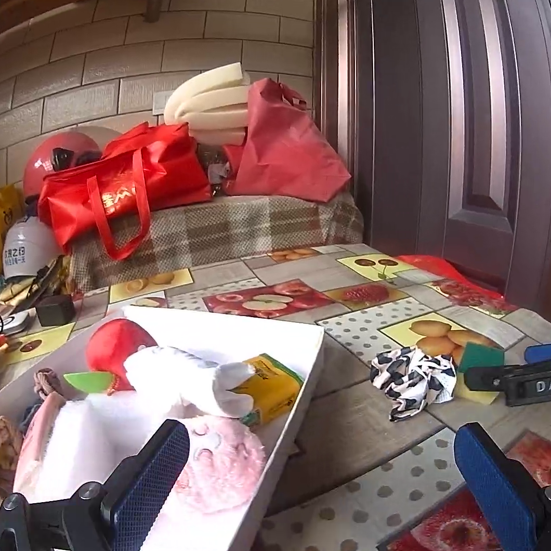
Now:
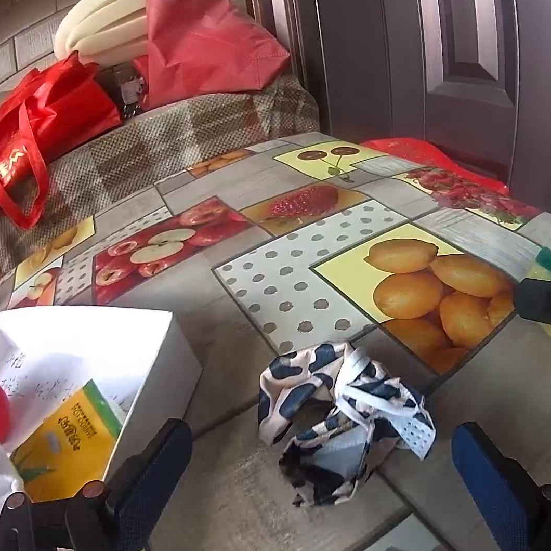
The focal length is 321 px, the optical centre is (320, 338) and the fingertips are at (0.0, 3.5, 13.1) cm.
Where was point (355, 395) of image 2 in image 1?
[422, 364]
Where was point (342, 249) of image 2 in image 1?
[395, 322]
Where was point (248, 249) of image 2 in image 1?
[336, 315]
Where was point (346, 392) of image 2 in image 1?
[417, 363]
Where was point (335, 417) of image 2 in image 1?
[412, 373]
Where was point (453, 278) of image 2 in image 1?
[460, 341]
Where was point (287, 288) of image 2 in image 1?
[366, 337]
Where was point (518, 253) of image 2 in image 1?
[502, 331]
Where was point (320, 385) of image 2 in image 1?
[404, 362]
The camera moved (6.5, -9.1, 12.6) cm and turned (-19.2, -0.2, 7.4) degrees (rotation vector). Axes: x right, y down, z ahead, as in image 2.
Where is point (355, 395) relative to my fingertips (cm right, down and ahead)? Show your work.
Match in image 1: (422, 364)
Lens distortion: small
Corrected for the turn = (422, 364) rotated by (19.2, 0.2, -7.4) degrees = (422, 241)
Parallax in y = 241 − 395 = -154 px
Pixels from centre = 241 − 338 = -97 px
Depth = (focal length × move down − pixels from centre × move ahead) / parallax = (321 × (-9.1) − (-97) × 12.6) / (-154) = (-2921.1 − (-1222.2)) / (-154) = -1698.9 / (-154) = 11.0 cm
Right of the camera = (x − centre x) × depth / focal length = (355 − 320) × 11.0 / 321 = 1.2 cm
Down from the camera = (y − centre y) × depth / focal length = (395 − 338) × 11.0 / 321 = 2.0 cm
From the fingertips = (right, down, depth) − fingertips = (1.2, 2.0, 11.0) − (0.0, 3.5, 13.1) = (1.2, -1.5, -2.1) cm
Would the fingertips close on that exact spot? no
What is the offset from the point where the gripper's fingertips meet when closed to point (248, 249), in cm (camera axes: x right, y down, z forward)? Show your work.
Match in image 1: (336, 315)
Lens distortion: small
Corrected for the turn = (336, 315) rotated by (19.2, 0.2, -7.4) degrees = (328, 198)
Parallax in x = 328 − 248 = 80 px
Pixels from centre = 328 − 320 = 8 px
Depth = (focal length × move right − pixels from centre × move ahead) / parallax = (321 × 6.5 − 8 × 12.6) / 80 = (2086.5 − 100.8) / 80 = 1985.7 / 80 = 24.8 cm
Right of the camera ≈ -5.9 cm
Down from the camera ≈ -7.2 cm
From the fingertips = (right, down, depth) − fingertips = (-5.9, -7.2, 24.8) − (0.0, 3.5, 13.1) = (-5.9, -10.7, 11.7) cm
Would the fingertips close on that exact spot? no
